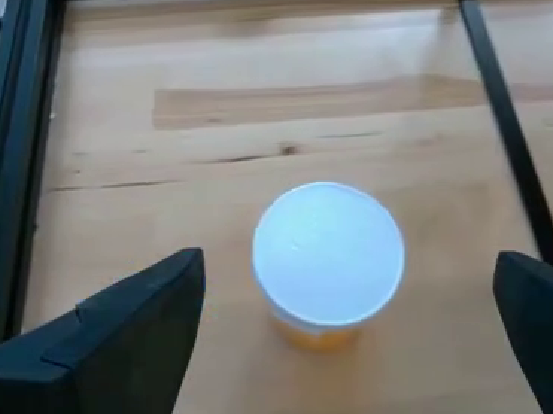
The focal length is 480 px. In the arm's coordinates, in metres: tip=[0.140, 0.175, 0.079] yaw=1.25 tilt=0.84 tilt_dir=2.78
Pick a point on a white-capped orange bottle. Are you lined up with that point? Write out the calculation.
White-capped orange bottle: at (327, 258)
Going straight down, the gripper lands at: (345, 314)
Gap right in the image ≈ -0.006 m
Gap up in the image ≈ 0.017 m
Image right, in the arm's axes = (cos(yaw), sin(yaw)) = (cos(1.25), sin(1.25)) = (0.315, 0.949)
Image up, in the arm's axes = (-sin(yaw), cos(yaw)) = (-0.949, 0.315)
Move = gap right × image right + gap up × image up = -0.006 × (0.315, 0.949) + 0.017 × (-0.949, 0.315) = (-0.018, 0.000) m
Goal = tip + move = (0.140, 0.175) + (-0.018, 0.000) = (0.122, 0.175) m
Distance to move = √((-0.018)² + 0.000²) = 0.018 m
Lined up (within 0.02 m)? 0.018 < 0.02, so yes
